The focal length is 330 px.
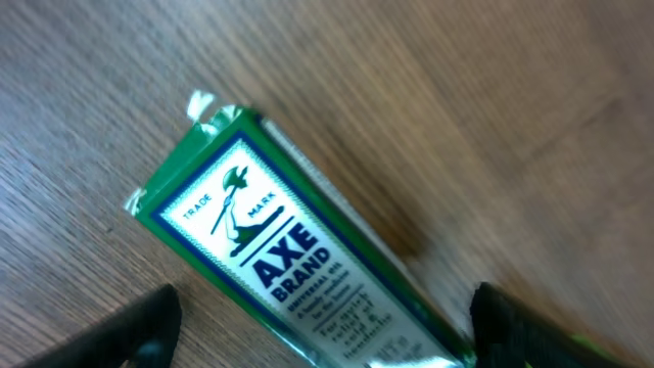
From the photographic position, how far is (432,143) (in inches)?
4.15

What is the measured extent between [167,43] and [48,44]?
30mm

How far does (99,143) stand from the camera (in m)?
0.091

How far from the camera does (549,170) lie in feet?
0.371

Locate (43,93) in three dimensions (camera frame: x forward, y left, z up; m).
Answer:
(0.087, 0.076, 0.024)

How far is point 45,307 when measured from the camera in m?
0.097

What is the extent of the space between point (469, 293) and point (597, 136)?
70 millimetres

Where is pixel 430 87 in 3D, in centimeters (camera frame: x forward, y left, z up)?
(10.2, -3.2, 3.0)

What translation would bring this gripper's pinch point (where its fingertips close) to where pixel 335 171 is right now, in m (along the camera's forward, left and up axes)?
(0.007, -0.003, 0.038)

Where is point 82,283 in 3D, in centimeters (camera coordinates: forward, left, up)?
(9.7, 7.3, -2.9)

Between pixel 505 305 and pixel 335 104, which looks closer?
pixel 505 305

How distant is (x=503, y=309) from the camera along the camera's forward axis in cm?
7.9

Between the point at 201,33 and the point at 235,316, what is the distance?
0.085 metres

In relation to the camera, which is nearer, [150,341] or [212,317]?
[150,341]

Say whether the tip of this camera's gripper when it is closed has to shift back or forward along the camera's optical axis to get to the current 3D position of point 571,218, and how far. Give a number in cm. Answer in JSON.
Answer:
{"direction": "forward", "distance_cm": 2.3}

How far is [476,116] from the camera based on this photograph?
10.6 centimetres

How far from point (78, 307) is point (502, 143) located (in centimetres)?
14.2

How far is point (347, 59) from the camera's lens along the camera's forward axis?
0.097m

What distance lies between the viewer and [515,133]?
10.9cm

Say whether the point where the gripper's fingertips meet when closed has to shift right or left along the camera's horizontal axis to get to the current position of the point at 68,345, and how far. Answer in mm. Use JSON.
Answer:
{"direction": "left", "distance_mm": 48}

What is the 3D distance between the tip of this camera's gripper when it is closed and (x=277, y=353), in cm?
3.1

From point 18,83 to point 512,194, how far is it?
0.150 m

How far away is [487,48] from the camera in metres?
0.103

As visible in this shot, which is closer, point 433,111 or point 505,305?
point 505,305

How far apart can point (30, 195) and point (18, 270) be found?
2.2 cm
